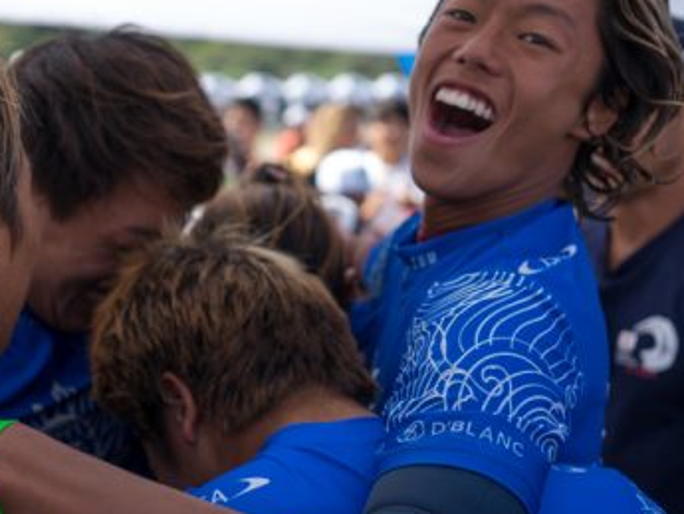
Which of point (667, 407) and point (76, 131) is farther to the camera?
point (667, 407)

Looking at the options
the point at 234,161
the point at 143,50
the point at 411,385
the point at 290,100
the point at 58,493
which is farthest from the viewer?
the point at 290,100

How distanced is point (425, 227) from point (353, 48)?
272 inches

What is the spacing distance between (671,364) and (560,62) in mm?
1125

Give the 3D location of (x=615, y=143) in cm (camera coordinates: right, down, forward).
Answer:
(39, -16, 186)

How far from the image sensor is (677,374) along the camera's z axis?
2.70 metres

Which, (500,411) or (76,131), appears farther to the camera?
(76,131)

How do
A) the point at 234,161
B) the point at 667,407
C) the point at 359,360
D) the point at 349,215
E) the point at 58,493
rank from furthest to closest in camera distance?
the point at 234,161
the point at 349,215
the point at 667,407
the point at 359,360
the point at 58,493

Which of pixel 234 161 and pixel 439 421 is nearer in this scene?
pixel 439 421

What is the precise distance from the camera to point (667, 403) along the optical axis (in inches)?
108

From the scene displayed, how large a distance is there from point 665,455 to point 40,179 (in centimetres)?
149

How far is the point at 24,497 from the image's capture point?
1160 mm

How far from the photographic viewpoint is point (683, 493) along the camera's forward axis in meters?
2.73

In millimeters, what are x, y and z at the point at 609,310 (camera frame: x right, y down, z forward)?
(589, 117, 2883)

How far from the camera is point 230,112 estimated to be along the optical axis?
36.4ft

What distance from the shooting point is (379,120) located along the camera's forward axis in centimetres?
989

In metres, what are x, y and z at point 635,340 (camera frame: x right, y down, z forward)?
(0.62, 0.18, 2.78)

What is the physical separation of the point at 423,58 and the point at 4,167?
2.42 feet

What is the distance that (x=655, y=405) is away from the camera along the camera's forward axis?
2743mm

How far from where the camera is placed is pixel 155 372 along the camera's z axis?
5.32 feet

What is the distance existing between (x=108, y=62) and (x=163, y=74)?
0.29 feet

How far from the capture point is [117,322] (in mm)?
1658

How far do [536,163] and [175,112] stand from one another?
0.56 meters
